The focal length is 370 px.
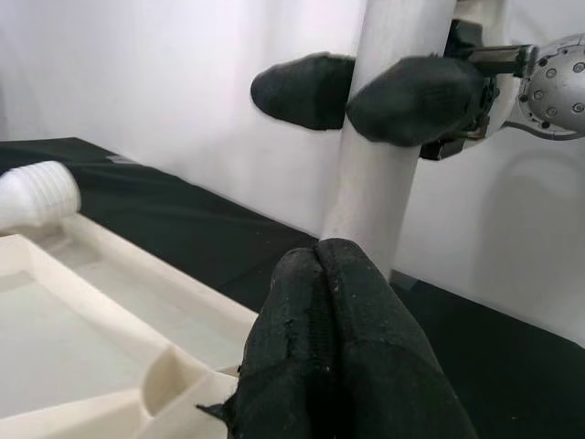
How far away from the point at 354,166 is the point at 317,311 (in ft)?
0.342

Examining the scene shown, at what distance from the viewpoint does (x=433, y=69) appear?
0.412 ft

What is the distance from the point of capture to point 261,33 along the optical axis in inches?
18.64

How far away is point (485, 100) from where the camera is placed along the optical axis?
0.152 metres

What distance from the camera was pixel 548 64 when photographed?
0.702 feet

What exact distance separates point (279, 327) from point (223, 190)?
54.5cm

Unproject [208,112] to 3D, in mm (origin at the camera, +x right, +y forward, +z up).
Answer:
(-130, 563, 165)

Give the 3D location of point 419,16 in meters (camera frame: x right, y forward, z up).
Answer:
(0.047, 0.142, 0.079)

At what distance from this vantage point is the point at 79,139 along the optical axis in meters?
0.790

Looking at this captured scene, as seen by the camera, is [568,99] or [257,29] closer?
[568,99]

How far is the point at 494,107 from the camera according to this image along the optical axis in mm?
169

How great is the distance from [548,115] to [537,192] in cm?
15.6

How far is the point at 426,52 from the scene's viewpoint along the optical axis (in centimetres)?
14.7

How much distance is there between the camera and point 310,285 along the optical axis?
74 millimetres

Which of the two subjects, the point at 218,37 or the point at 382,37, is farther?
the point at 218,37

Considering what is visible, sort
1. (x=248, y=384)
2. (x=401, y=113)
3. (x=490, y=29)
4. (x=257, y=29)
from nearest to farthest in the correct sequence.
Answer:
(x=248, y=384), (x=401, y=113), (x=490, y=29), (x=257, y=29)

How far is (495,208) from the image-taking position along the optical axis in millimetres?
375

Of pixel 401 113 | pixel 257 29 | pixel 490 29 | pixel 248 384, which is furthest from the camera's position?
pixel 257 29

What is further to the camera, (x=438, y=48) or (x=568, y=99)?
(x=568, y=99)

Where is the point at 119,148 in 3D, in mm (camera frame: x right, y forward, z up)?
(-352, 745, 146)

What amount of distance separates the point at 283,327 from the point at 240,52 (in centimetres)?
50.4

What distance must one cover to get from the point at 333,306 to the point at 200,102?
556mm

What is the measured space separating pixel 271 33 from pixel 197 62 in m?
0.138
